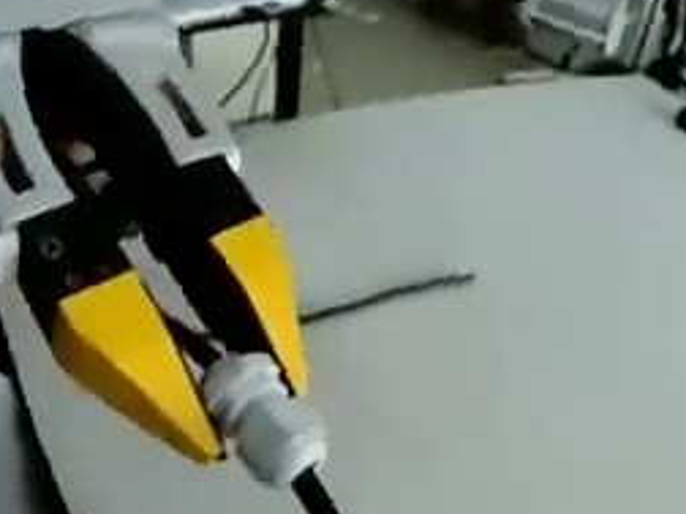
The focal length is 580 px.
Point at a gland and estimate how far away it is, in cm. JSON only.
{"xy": [262, 425], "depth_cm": 12.6}
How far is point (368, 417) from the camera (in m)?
0.352
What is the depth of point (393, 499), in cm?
31.5
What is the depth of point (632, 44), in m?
2.987
